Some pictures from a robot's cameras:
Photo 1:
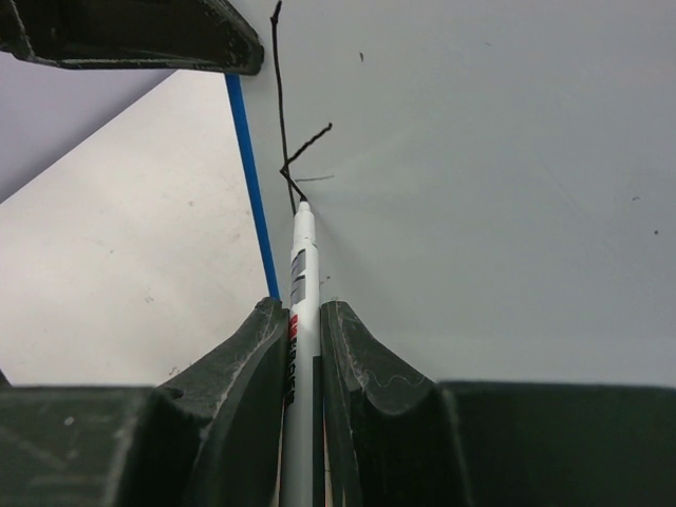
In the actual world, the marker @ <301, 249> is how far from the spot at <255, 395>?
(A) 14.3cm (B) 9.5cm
(B)
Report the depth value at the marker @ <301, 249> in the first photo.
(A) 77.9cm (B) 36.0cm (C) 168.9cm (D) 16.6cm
(D)
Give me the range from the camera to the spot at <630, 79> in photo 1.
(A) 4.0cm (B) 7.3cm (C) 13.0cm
(C)
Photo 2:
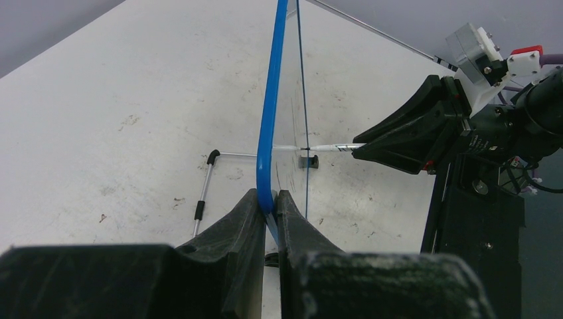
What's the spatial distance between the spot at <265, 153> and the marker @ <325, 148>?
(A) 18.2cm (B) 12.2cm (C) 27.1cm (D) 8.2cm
(C)
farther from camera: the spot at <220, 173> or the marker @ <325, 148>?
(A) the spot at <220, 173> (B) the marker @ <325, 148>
(A)
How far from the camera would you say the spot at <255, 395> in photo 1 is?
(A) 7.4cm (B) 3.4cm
(A)
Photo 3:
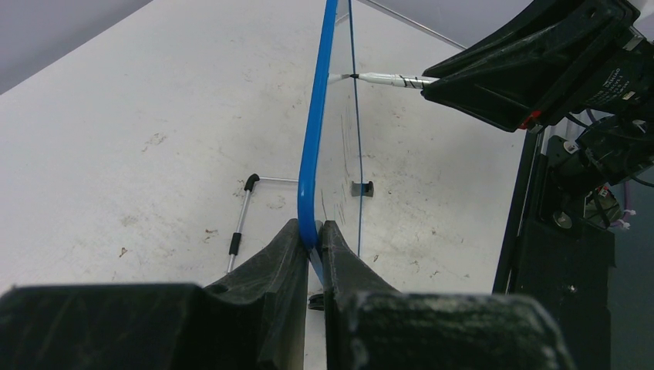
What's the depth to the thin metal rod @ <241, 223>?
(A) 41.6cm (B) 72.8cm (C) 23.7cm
(A)
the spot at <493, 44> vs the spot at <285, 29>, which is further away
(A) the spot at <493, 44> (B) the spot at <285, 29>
(B)
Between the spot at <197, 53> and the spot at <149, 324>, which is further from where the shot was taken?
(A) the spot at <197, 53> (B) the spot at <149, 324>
(A)
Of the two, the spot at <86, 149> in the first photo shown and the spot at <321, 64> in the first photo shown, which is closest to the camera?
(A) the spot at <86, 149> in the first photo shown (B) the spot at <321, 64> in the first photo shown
(B)
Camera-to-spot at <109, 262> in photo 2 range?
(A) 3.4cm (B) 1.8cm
(A)
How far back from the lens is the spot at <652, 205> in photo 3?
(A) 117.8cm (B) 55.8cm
(B)
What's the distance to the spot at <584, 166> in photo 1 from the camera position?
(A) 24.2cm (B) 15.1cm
(B)
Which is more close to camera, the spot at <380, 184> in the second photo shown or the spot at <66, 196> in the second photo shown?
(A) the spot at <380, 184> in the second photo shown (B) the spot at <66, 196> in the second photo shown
(B)
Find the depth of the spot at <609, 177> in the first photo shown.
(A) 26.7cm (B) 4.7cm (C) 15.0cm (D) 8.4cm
(C)
